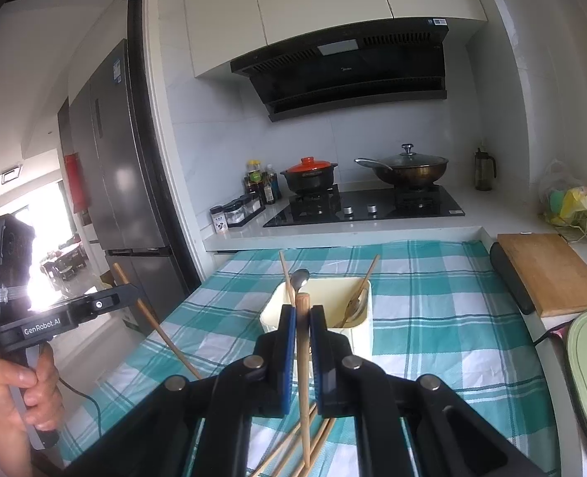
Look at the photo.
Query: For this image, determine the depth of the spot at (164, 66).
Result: 0.76m
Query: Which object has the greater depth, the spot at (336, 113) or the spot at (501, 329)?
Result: the spot at (336, 113)
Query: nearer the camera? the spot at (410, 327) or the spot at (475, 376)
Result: the spot at (475, 376)
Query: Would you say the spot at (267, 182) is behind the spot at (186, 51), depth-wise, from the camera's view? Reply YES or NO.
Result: YES
